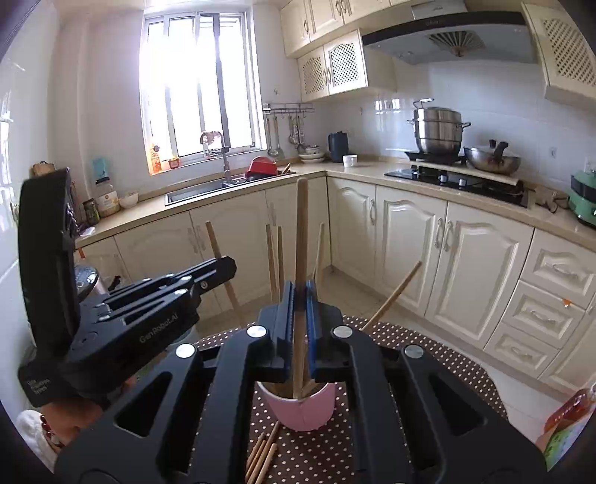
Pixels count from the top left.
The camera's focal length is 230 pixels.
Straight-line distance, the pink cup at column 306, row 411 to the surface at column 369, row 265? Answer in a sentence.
The segment joining the pink cup at column 306, row 411 and the surface at column 369, row 265 has a length of 4.1 feet.
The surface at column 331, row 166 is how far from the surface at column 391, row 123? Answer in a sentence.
The direct distance between the surface at column 391, row 123 and the surface at column 331, row 166 works out to 2.0 feet.
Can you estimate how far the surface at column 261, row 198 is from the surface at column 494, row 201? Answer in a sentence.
Measured point to point, the surface at column 494, row 201 and the surface at column 261, row 198 are 3.7 feet apart.
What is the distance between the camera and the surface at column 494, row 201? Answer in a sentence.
Judging by eye, the surface at column 494, row 201 is 2.1 feet from the camera.
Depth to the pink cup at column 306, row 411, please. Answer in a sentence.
The estimated depth of the pink cup at column 306, row 411 from the camera is 0.6 feet.
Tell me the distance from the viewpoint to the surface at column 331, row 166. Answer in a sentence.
The depth of the surface at column 331, row 166 is 5.0 feet.
